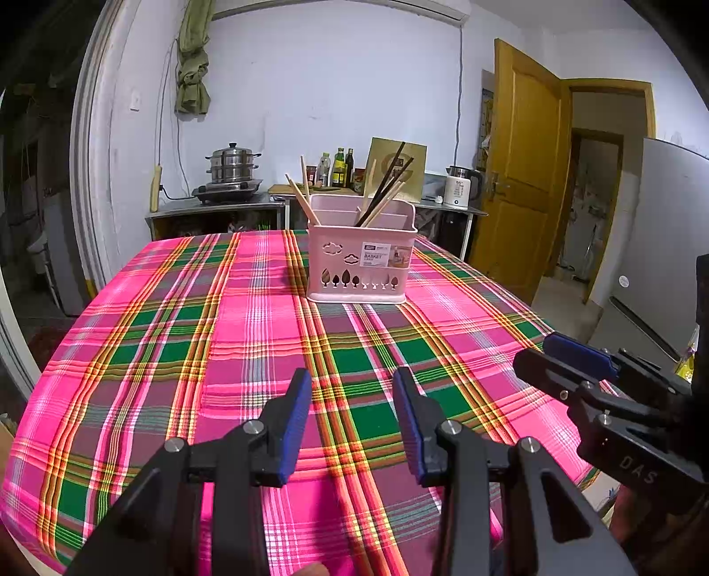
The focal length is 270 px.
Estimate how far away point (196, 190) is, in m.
1.102
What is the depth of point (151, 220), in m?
1.063
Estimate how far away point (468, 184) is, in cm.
128.3
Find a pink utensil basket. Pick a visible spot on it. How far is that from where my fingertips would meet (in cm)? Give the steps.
Where the fingertips would meet: at (350, 375), depth ≈ 13.1 cm
Pink utensil basket: at (355, 265), depth ≈ 36.6 cm
Ahead = object depth - fingertip depth = 36.6 - 13.1 = 23.5 cm
Right of the fingertips ≈ 0.7 cm
Down from the fingertips ≈ -8.8 cm
Straight-line distance = sqrt(ahead^2 + right^2 + down^2) = sqrt(23.5^2 + 0.7^2 + (-8.8)^2) = 25.1 cm
